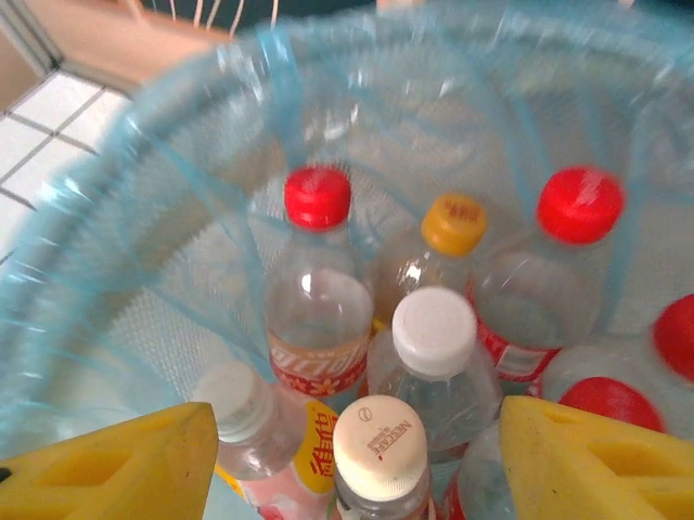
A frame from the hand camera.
Prompt: To tap the orange cap at (453, 222) on the edge nearest to the gripper, which edge should the gripper aim for, right or left as seen by the camera?
Response: left

Prompt: Suppose the image is cut down the middle and the two halves trade places. Would the orange cap at (453, 222) then sit in the left-hand half?
Response: yes

